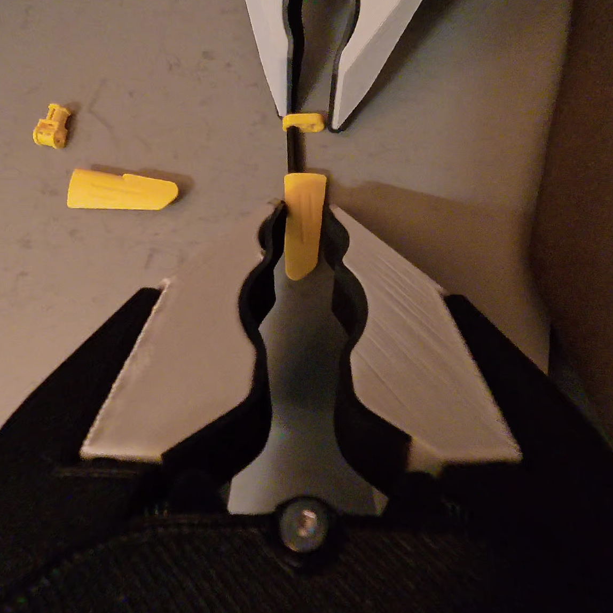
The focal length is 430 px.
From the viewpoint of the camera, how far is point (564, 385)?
146 millimetres

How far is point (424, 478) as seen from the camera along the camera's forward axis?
0.064 m

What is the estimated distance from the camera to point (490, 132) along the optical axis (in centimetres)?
15.6

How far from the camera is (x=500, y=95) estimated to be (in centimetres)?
15.8

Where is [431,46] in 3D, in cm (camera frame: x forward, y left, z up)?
(16.0, -5.0, 10.6)

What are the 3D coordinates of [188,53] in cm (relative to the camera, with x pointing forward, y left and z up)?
(16.1, 4.7, 10.2)

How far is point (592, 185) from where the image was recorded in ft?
0.438

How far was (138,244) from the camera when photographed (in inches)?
6.05

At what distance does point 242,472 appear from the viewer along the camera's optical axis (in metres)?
0.146

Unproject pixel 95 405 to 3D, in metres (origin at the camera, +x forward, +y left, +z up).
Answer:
(0.074, 0.035, -0.015)

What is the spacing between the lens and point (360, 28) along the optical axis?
0.123m

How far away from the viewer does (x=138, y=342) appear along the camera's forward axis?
8.5 cm

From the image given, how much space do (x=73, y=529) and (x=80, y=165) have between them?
5.44 inches
